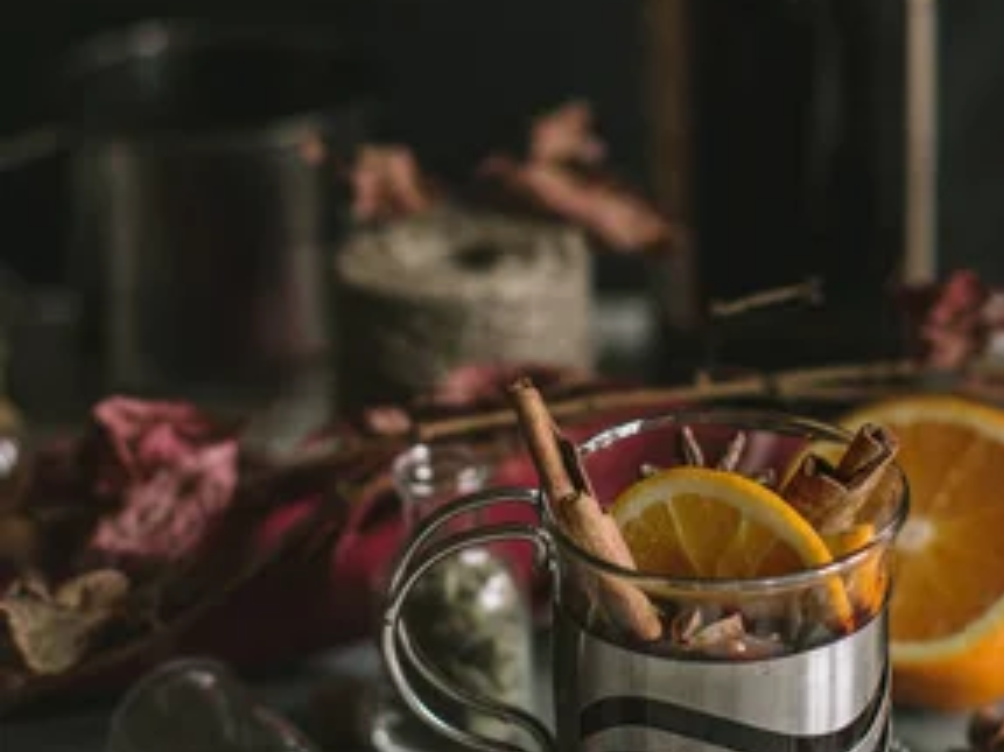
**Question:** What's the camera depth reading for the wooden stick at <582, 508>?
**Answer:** 80.6 centimeters

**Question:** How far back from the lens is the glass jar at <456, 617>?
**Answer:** 91.7 centimeters

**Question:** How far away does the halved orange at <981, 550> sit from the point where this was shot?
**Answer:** 92.4 centimeters

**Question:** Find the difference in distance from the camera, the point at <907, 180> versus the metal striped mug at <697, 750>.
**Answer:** 27.3 centimeters

